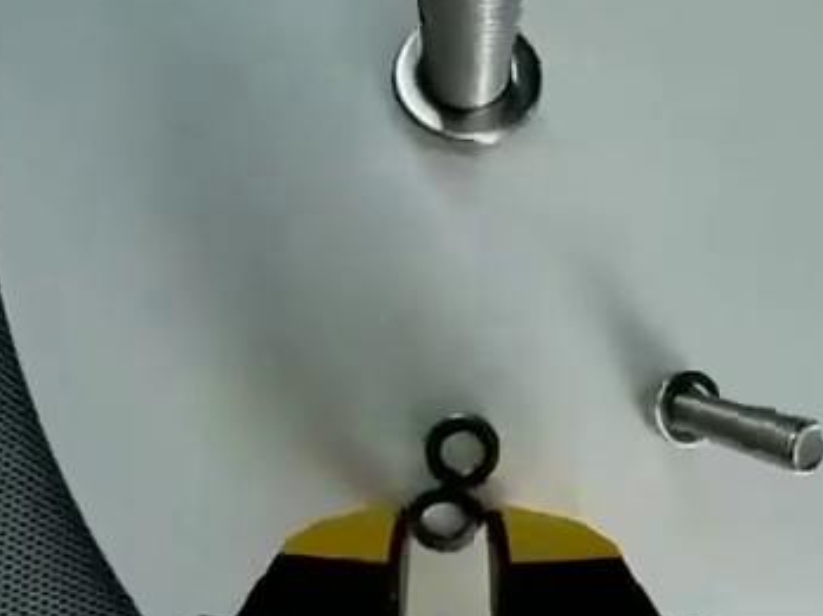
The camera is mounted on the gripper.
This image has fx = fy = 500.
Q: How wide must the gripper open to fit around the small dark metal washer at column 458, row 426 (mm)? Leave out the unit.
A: 18
